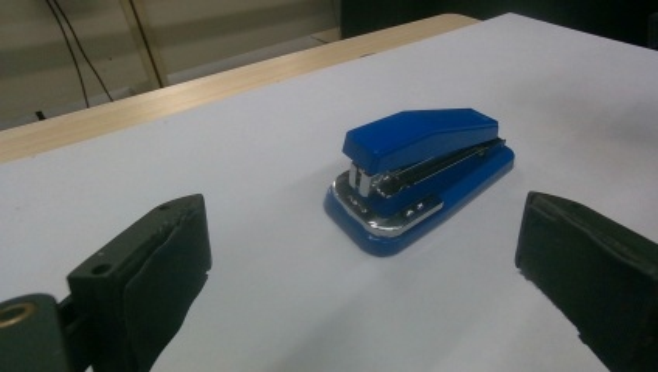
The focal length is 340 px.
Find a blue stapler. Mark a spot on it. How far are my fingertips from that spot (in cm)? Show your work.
Where the fingertips would meet: pixel (360, 205), depth ≈ 11.2 cm
Blue stapler: pixel (430, 155), depth ≈ 17.9 cm
Ahead = object depth − fingertip depth = 17.9 − 11.2 = 6.7 cm
Right of the fingertips ≈ 4.4 cm
Down from the fingertips ≈ -2.2 cm
Distance = √(ahead² + right² + down²) = √(6.7² + 4.4² + (-2.2)²) = 8.3 cm
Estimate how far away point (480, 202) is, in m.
0.208
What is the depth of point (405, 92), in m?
0.313
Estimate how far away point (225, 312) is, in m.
0.155
